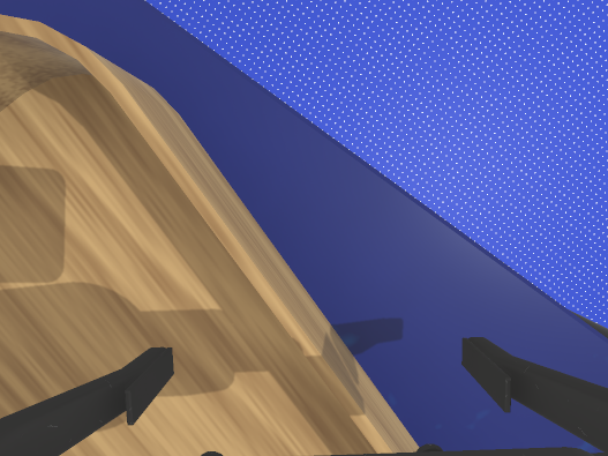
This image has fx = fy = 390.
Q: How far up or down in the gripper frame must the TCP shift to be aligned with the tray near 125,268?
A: up: 2.6 centimetres
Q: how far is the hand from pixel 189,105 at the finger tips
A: around 10.8 centimetres
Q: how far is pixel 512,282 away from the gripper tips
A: around 9.0 centimetres
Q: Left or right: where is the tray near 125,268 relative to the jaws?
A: left
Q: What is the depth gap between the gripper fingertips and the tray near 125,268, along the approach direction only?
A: around 2.9 centimetres
